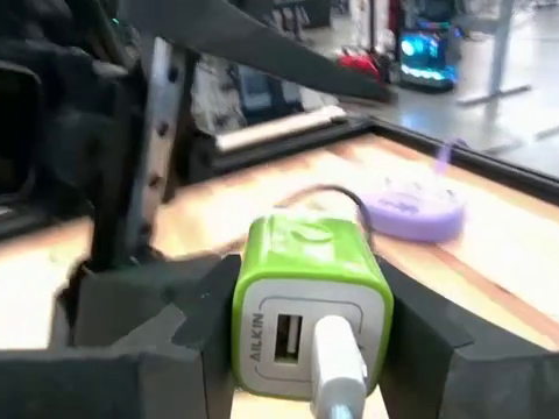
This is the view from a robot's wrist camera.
1. Measure the point at column 499, row 65 to the point at column 57, row 234, straight line. Answer in centimetres. No need to be exact.
327 cm
2. Tell me the distance from the camera to the point at column 68, row 66. Answer in centimetres. No need to be exact.
12 cm
3. What's the spatial distance between the point at column 411, row 364 and the point at column 518, row 118? Answer in centimetres. No need to be exact.
286 cm
4. need distance the point at column 76, row 229 to the point at column 68, row 66
Answer in centimetres. No need to be exact.
41 cm
5. How far does the camera sit from the point at column 518, row 118? Answer in centimetres. No need to be exact.
244 cm
